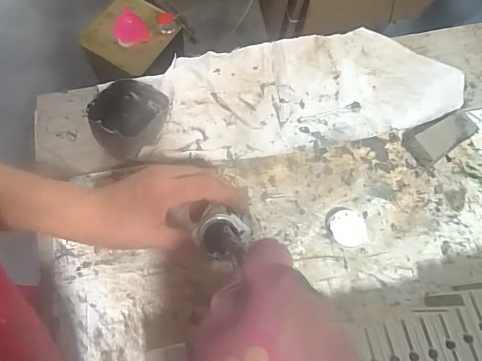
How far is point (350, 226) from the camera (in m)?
0.386
